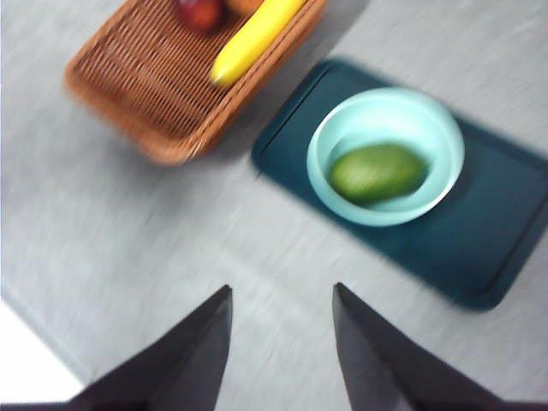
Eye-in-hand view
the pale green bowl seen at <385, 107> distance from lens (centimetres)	34.4
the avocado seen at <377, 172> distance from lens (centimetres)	32.0
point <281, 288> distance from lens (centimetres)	35.8
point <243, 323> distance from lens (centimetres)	35.4
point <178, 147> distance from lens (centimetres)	35.4
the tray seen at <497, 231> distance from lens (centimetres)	33.8
